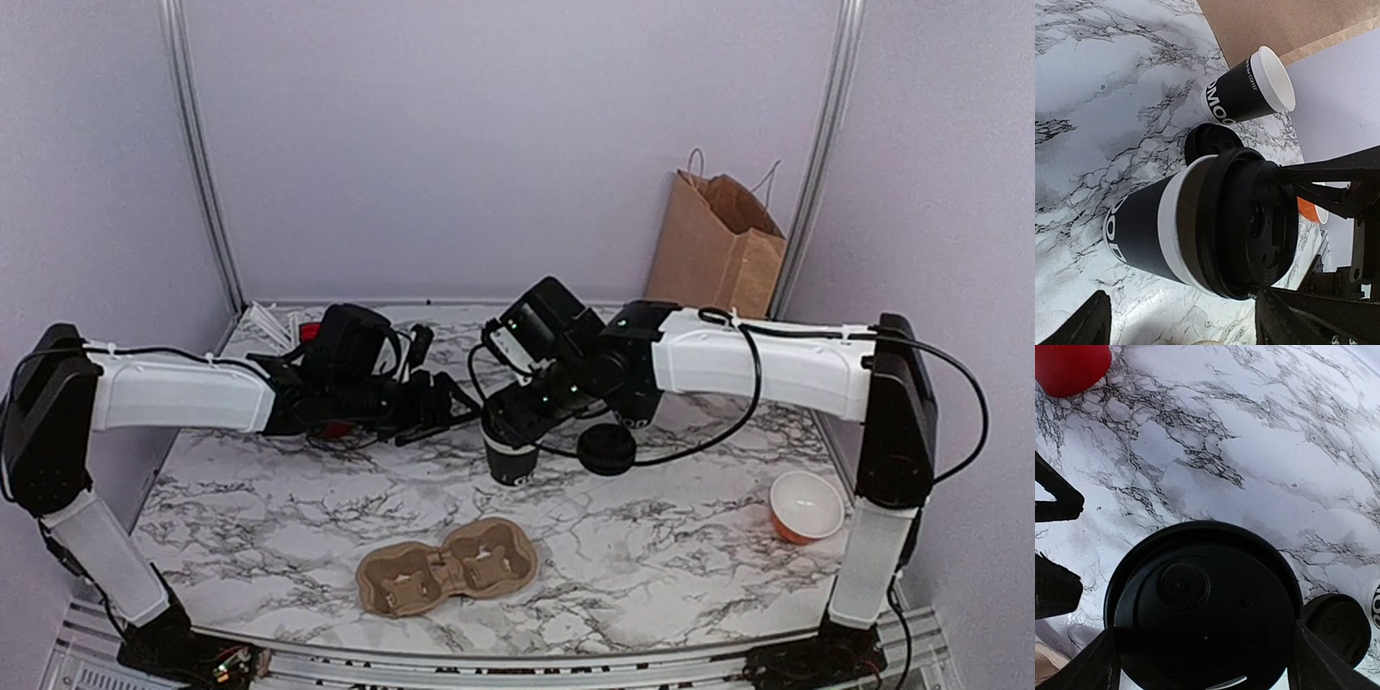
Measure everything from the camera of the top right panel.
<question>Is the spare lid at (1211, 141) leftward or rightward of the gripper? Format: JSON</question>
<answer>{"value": "right"}</answer>
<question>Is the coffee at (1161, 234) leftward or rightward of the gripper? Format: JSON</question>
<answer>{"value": "left"}</answer>
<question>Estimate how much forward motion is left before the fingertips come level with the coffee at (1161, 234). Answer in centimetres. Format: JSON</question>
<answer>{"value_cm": 4.0}</answer>
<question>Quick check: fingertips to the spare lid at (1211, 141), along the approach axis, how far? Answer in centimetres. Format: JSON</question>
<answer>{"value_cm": 21.7}</answer>
